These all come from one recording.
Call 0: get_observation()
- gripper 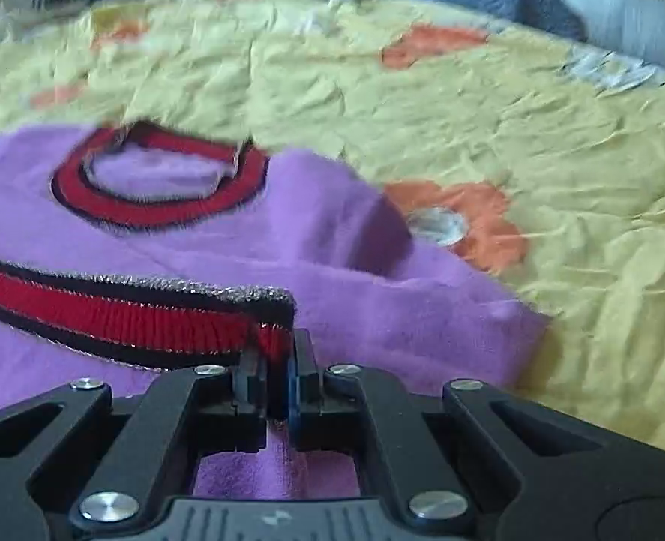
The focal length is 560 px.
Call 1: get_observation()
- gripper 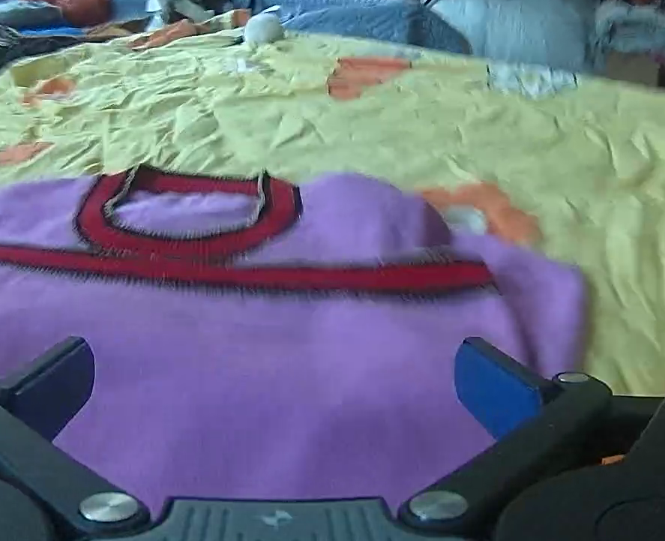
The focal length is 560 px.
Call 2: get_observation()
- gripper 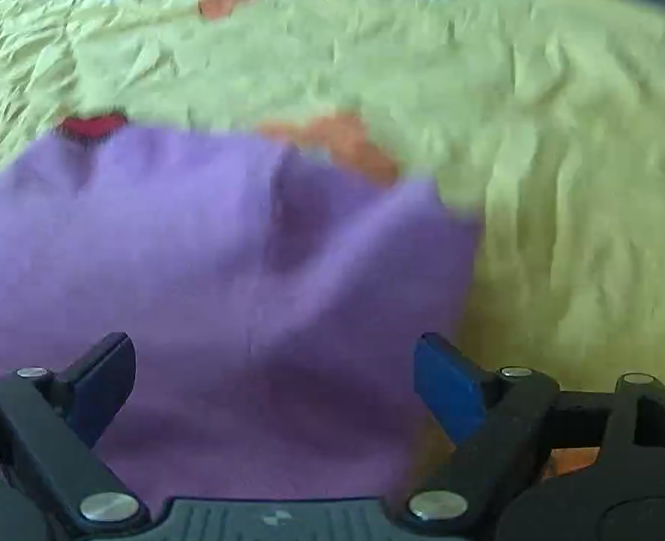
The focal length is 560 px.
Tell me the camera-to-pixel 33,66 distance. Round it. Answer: Measured from the camera, pixel 33,66 is 0.43 metres away.
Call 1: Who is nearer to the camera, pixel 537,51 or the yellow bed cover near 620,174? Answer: The nearer to the camera, of pixel 537,51 and the yellow bed cover near 620,174, is the yellow bed cover near 620,174.
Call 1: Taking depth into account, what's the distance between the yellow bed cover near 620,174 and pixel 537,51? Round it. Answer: Measured point to point, the yellow bed cover near 620,174 and pixel 537,51 are 1.44 metres apart.
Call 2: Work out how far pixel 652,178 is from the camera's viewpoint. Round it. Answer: The camera sees pixel 652,178 at a depth of 0.25 metres.
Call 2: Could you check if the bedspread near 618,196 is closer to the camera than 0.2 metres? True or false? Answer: false
